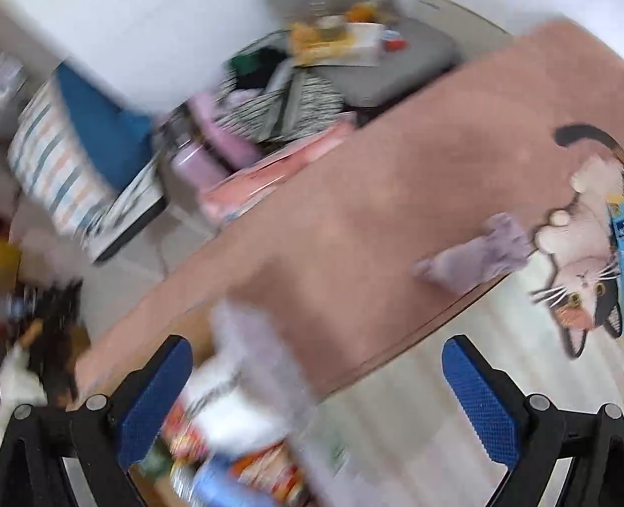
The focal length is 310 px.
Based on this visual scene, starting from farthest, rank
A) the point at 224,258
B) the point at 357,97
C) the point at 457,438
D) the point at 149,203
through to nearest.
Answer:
the point at 149,203
the point at 357,97
the point at 224,258
the point at 457,438

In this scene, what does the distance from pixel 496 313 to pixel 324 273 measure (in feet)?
0.60

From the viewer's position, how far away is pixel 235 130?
79.3cm

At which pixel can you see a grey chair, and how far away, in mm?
[344, 8], 742 mm

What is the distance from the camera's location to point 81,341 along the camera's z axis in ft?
4.44

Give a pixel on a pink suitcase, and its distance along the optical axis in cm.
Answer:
(199, 152), 80.0 cm

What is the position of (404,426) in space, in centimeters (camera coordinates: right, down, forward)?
(9.0, 17.0, 25.7)

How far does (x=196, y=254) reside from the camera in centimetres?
39.0

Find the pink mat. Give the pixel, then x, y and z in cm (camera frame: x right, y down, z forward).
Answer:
(414,168), at (11.5, -9.6, 32.4)

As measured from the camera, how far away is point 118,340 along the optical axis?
40.5cm

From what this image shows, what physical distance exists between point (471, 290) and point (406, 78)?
26.49 inches

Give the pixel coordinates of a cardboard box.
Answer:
(314, 473)

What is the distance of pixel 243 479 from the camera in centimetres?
23.9

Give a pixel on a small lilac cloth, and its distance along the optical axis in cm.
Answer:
(489, 253), 23.5 cm

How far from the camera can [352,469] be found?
0.24 metres

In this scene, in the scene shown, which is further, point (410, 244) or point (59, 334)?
point (59, 334)

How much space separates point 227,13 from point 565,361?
1107 mm

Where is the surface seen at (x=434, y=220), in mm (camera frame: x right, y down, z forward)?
(127, -34, 302)

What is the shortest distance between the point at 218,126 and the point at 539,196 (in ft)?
2.56

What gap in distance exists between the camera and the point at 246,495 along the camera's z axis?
0.765ft

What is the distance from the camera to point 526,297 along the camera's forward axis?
25.1cm

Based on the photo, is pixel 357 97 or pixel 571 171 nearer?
pixel 571 171
